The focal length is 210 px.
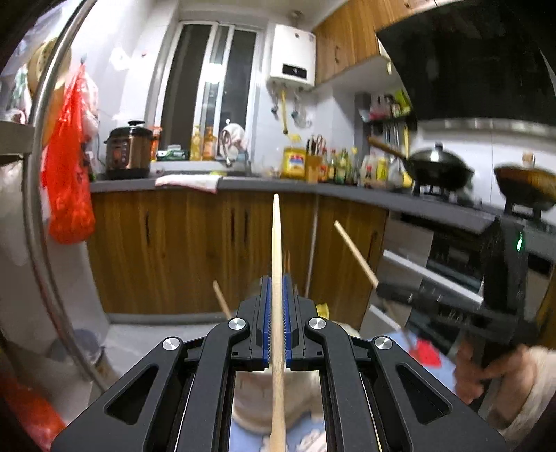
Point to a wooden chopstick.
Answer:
(277, 264)

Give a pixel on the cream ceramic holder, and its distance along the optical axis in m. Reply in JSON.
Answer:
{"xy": [257, 403], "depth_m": 0.162}

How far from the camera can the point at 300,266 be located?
1167 mm

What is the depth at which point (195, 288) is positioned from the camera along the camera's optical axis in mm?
991

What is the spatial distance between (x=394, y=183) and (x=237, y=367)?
1338 mm

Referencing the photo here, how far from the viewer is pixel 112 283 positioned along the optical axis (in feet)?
2.682

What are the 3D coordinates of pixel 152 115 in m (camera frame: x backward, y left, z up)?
(-1.239, 0.948, 0.864)

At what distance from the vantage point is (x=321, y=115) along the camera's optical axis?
1.441 m

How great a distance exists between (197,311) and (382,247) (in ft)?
3.089

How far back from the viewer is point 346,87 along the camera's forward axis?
123.1cm

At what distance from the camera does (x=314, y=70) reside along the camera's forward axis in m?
1.277

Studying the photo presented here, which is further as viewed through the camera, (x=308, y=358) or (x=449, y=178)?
(x=449, y=178)

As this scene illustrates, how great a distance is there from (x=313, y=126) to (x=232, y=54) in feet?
3.132

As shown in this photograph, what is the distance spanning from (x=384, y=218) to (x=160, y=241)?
93.0 centimetres

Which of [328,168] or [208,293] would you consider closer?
[208,293]

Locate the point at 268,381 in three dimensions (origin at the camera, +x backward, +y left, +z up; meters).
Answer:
(-0.159, 0.009, -0.137)

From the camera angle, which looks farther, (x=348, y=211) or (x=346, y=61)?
(x=346, y=61)

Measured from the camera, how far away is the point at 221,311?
1080mm

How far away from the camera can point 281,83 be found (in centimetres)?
133.2
